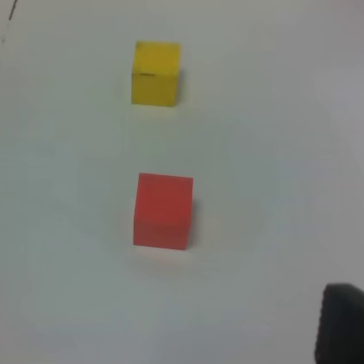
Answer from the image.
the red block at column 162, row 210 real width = 4.1 centimetres
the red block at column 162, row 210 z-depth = 37.1 centimetres
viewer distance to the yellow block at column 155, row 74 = 45.1 centimetres
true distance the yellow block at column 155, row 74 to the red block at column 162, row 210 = 13.9 centimetres
